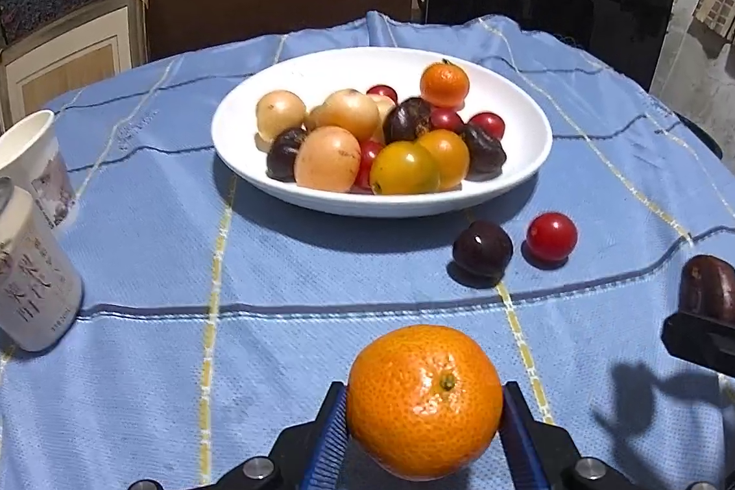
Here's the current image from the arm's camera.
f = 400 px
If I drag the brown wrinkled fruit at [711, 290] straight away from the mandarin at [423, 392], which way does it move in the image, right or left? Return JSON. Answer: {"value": "right"}
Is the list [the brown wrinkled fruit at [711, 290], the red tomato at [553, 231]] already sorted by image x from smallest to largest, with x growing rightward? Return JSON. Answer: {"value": "no"}
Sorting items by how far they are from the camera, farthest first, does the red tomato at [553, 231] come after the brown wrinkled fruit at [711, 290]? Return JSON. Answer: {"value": "no"}
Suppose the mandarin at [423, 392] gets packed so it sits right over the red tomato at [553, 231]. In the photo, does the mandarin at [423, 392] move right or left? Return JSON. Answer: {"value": "right"}
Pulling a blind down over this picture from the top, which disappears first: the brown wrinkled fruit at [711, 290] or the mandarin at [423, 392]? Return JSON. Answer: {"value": "the brown wrinkled fruit"}
